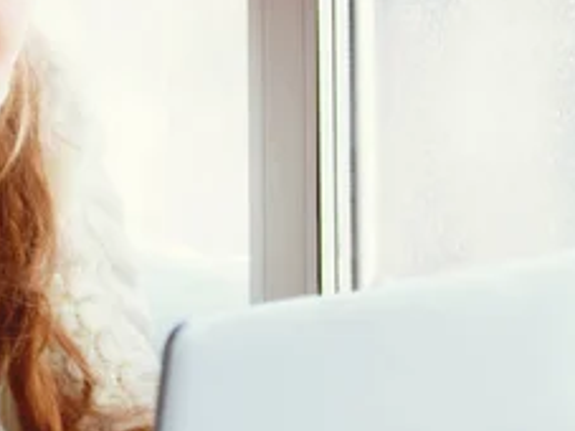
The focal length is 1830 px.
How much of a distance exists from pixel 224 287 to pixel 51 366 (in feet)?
0.95

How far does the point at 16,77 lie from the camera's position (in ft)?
4.56

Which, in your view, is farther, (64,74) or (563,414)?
(64,74)

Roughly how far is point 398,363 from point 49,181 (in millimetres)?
579

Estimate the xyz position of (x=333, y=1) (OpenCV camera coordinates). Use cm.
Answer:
(4, -17, 146)

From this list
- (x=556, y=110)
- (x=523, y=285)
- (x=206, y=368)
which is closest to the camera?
(x=206, y=368)

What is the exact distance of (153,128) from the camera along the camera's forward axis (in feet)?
5.54

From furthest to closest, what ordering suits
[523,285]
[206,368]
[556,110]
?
1. [556,110]
2. [523,285]
3. [206,368]

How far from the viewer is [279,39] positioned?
1474mm

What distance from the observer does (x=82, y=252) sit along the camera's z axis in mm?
1386

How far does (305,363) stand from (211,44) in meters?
0.82

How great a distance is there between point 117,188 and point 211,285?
0.42 ft

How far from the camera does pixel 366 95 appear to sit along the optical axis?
146 centimetres

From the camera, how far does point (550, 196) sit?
1.30 metres

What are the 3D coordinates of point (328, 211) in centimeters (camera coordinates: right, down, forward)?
(3, 0, 147)

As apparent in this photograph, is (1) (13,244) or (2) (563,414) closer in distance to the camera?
(2) (563,414)

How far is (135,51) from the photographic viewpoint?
5.54 ft

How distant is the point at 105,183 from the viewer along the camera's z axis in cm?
143

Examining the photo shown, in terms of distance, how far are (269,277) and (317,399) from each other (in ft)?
2.23

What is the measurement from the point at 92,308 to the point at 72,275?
0.10 feet

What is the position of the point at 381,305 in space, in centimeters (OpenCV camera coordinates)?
(4, 4, 85)

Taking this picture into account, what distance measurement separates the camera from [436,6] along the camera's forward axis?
139 centimetres
